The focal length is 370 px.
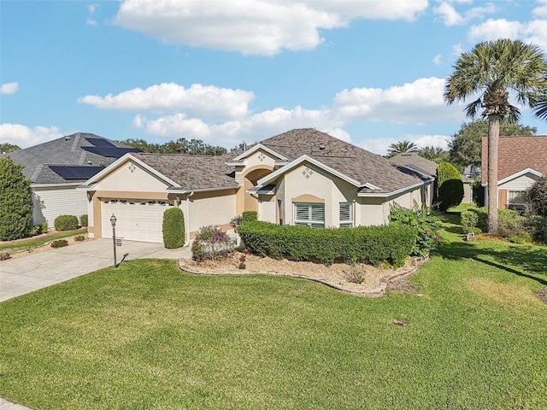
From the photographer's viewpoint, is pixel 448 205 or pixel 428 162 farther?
pixel 428 162

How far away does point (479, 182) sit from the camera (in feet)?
109

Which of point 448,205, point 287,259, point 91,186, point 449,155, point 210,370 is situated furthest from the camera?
point 449,155

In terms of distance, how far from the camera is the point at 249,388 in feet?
21.3

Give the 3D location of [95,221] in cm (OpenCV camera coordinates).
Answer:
(-1030, 96, 2114)

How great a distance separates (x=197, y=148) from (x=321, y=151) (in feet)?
152

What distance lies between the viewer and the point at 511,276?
13.1m

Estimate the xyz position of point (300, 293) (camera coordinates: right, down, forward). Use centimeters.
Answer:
(84, 276, 1143)

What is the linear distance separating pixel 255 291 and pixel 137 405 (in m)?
5.82

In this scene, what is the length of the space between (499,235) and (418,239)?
7.89 m

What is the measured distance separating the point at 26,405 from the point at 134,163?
15.3m

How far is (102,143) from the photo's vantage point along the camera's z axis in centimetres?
3500

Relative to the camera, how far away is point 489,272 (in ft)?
44.4

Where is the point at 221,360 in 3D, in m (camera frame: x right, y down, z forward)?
(-1.05, 3.16, 7.46)

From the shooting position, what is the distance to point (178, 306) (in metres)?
10.5

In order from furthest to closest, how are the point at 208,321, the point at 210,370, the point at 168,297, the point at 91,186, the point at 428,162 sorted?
the point at 428,162, the point at 91,186, the point at 168,297, the point at 208,321, the point at 210,370

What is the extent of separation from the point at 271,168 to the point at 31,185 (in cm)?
1497

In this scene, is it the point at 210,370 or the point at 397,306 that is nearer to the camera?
the point at 210,370

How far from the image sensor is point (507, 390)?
634cm

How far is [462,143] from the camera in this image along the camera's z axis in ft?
196

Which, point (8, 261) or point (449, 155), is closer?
point (8, 261)

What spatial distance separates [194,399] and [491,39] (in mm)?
20808

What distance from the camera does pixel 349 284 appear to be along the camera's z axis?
1209 cm
